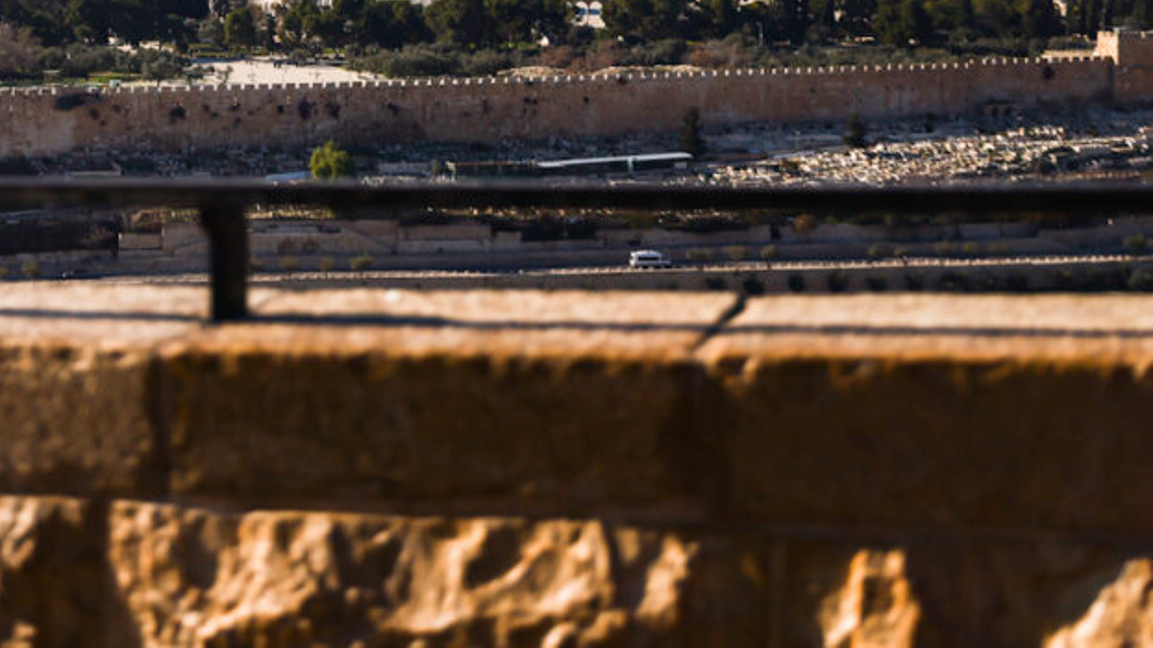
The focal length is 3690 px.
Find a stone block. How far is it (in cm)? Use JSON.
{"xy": [422, 580], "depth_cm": 472.4}
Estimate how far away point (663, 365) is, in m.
4.665
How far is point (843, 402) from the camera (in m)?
4.620
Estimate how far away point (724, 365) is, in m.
4.657
